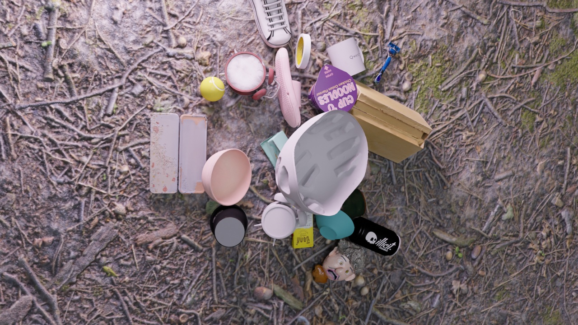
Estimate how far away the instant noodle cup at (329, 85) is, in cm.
115.6
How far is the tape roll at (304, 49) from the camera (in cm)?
114.5
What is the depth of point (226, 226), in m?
1.015
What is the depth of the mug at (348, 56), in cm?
119.6
